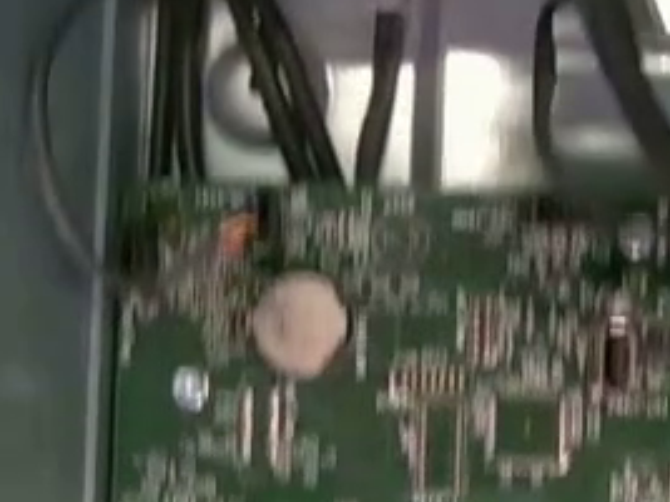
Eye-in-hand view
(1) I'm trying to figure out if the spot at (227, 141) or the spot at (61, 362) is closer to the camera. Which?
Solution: The spot at (61, 362) is closer.
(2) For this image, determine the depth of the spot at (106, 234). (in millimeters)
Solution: Its depth is about 216 mm.
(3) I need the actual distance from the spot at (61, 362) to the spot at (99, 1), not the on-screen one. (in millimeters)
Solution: I'd say 74 mm.
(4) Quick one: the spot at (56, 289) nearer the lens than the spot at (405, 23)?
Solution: Yes.
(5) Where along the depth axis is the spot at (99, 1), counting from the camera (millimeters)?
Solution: Maybe 213 mm.
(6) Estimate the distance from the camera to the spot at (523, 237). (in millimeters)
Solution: 211 mm.
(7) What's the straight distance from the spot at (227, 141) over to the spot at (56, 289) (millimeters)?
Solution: Roughly 59 mm in a straight line.
